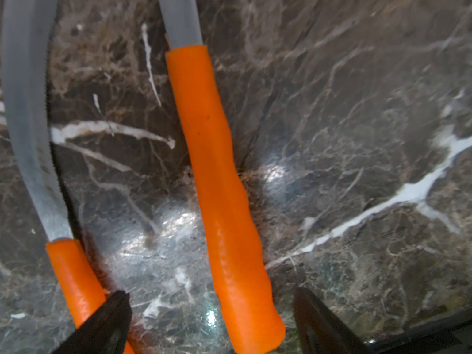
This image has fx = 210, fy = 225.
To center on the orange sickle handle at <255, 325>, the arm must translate right.
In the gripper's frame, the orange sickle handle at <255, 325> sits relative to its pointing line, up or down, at 20 millimetres down.
